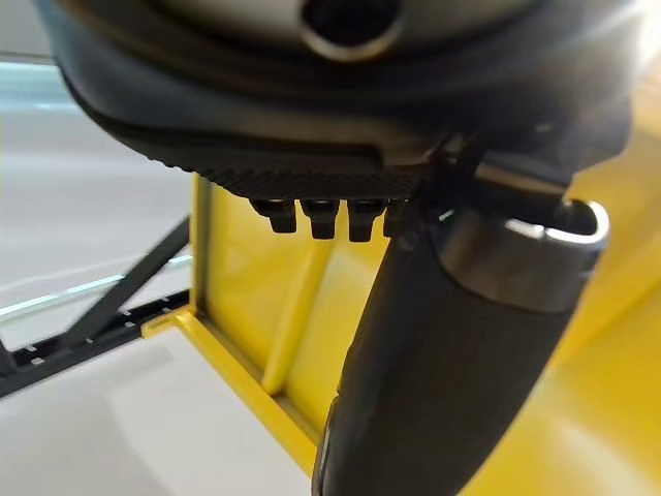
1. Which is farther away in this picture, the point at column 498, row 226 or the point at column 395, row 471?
The point at column 395, row 471
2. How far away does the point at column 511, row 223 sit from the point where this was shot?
5.2 centimetres
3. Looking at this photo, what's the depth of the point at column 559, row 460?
19.4 centimetres
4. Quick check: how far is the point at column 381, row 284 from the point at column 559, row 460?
21.2 centimetres
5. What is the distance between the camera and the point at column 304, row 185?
7.9 centimetres
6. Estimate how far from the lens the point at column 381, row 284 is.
7.0 centimetres
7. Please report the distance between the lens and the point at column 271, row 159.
6.5 centimetres
